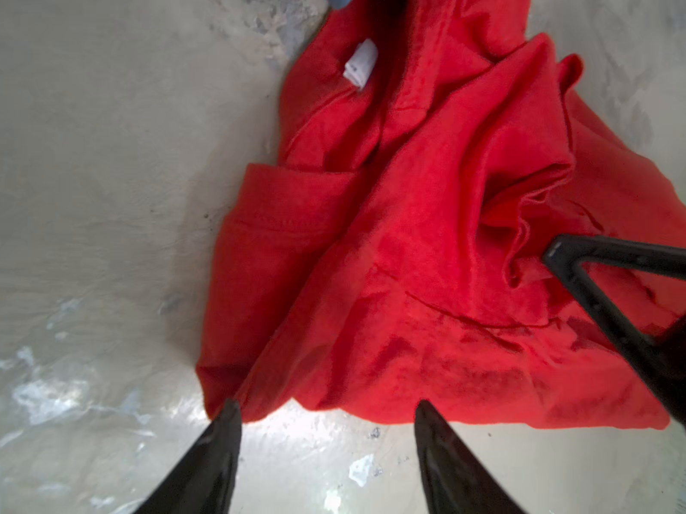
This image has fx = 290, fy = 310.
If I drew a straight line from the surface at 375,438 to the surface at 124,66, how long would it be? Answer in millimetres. It comes to 196 mm.
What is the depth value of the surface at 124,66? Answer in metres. The camera is 0.093 m from the surface at 124,66.
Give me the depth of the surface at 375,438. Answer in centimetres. It's about 16.6 cm away.
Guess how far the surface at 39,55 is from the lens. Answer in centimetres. 8.2 cm.
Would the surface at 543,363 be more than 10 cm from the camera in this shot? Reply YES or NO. YES
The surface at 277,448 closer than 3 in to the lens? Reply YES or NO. NO
